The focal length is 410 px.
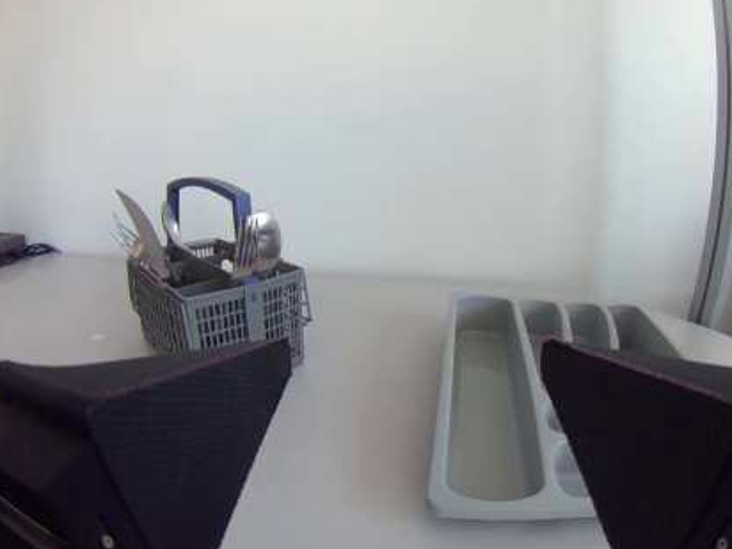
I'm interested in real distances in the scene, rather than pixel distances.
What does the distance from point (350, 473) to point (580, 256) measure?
68.7 centimetres

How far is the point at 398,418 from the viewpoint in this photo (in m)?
0.379

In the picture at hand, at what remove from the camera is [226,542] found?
22.7 centimetres

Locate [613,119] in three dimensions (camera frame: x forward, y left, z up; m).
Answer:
(0.673, -0.503, 0.315)

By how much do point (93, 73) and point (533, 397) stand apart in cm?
113.3

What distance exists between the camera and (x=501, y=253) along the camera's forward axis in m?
0.788

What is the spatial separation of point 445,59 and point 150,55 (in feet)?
2.190

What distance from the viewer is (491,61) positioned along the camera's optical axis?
26.51 inches

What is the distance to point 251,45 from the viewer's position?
28.11 inches

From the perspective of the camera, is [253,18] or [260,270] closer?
[260,270]

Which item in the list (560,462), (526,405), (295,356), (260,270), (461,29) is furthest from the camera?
(461,29)

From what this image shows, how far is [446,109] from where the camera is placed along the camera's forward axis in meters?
0.714

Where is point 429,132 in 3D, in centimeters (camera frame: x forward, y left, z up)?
(73.2, -11.7, 27.1)

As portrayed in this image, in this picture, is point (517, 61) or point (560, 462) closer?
point (560, 462)

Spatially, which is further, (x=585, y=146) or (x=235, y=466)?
(x=585, y=146)

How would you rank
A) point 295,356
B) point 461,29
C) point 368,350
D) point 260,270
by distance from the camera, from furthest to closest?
1. point 461,29
2. point 368,350
3. point 295,356
4. point 260,270

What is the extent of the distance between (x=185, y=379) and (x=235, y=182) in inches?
31.80

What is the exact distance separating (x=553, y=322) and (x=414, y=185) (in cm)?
38.8

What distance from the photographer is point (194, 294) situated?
1.272 ft

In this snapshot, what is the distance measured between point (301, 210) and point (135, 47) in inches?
23.10

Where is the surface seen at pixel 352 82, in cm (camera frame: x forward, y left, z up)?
(71.9, 3.4, 36.8)

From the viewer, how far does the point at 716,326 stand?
518 millimetres

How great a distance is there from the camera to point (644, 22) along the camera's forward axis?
1.932ft
